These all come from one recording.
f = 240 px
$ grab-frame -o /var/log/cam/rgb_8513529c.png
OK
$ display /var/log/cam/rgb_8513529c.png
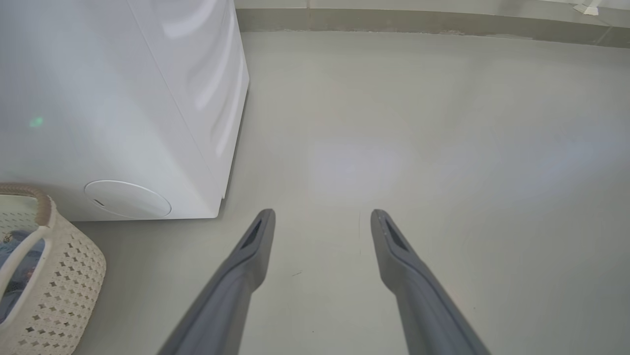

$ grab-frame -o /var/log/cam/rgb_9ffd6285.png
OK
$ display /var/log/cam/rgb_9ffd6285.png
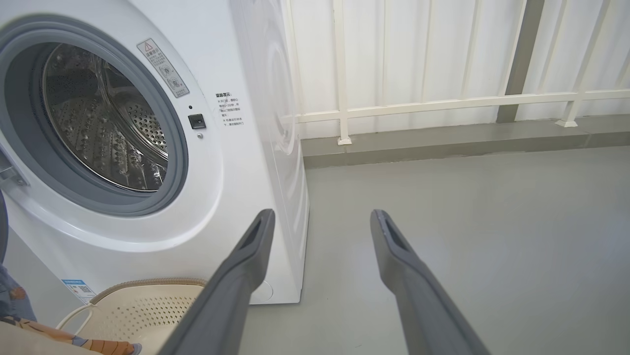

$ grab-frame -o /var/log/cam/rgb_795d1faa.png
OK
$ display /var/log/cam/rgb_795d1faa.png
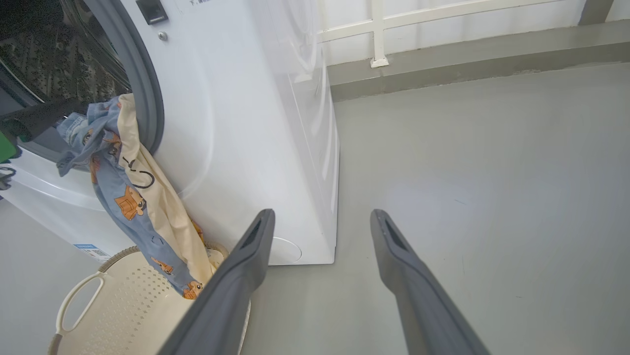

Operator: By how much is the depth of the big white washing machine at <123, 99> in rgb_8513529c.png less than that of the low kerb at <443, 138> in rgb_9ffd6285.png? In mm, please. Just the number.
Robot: 936
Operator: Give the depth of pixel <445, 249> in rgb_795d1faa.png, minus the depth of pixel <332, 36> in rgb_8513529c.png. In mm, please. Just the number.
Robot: -369
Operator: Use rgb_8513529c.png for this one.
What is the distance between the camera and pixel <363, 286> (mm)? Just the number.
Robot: 335
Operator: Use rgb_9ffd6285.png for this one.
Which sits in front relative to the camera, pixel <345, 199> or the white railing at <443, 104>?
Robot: pixel <345, 199>
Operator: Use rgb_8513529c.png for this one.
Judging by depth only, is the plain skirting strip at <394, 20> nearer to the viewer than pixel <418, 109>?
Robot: no
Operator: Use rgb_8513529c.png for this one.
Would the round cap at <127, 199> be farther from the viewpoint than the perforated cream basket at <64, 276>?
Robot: yes
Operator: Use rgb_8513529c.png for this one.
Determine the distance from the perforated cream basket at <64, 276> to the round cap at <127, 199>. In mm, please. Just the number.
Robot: 106
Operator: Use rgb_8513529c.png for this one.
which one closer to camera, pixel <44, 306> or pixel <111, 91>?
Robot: pixel <111, 91>
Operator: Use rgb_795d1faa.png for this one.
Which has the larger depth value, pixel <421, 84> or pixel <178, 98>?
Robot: pixel <421, 84>
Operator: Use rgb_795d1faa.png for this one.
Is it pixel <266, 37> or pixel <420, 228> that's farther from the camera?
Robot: pixel <420, 228>
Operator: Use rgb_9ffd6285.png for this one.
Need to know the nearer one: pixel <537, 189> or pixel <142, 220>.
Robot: pixel <142, 220>
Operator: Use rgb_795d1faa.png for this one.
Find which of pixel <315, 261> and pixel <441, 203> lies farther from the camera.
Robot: pixel <441, 203>
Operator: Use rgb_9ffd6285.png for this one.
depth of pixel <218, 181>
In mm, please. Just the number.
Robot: 397
